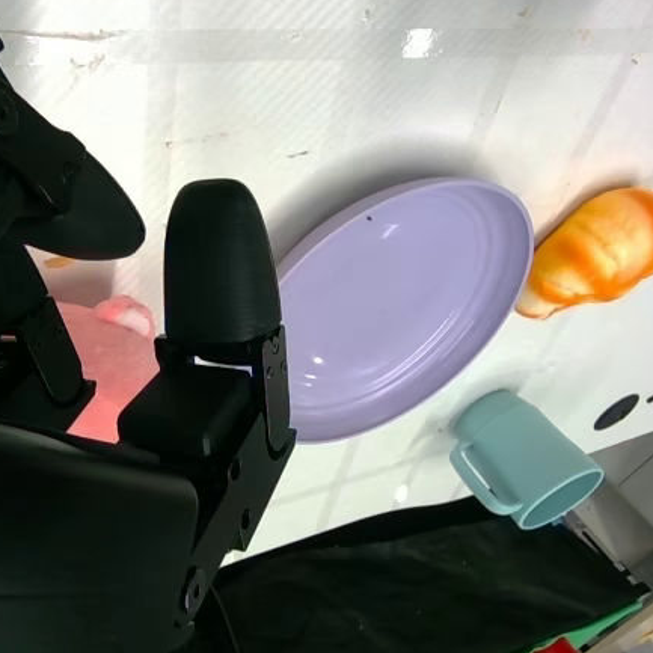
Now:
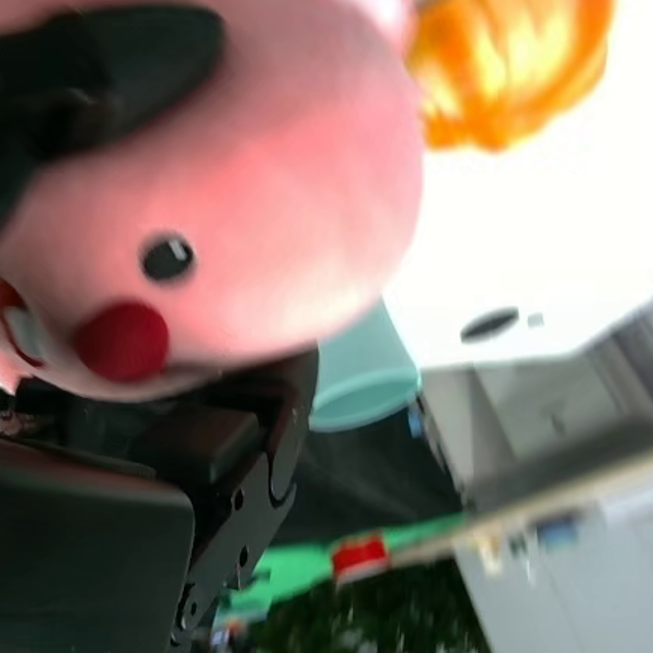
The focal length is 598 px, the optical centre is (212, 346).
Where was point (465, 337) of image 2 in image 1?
[597, 424]
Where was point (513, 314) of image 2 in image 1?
[634, 398]
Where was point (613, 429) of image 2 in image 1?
out of view
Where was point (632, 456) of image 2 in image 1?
out of view
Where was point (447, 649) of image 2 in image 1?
out of view
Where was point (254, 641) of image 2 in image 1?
out of view
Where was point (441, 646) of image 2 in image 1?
out of view
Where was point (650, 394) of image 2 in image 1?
out of view
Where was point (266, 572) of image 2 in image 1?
out of view
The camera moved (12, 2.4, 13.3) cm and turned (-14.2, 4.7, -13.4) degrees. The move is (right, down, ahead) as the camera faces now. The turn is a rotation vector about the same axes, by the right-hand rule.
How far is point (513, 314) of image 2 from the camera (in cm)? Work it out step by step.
Match in image 1: (634, 398)
Lens distortion: too large to triangulate
Depth ~ 55.7 cm
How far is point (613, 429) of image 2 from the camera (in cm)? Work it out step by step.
Match in image 1: out of view, so can't triangulate
Depth ~ 164.8 cm
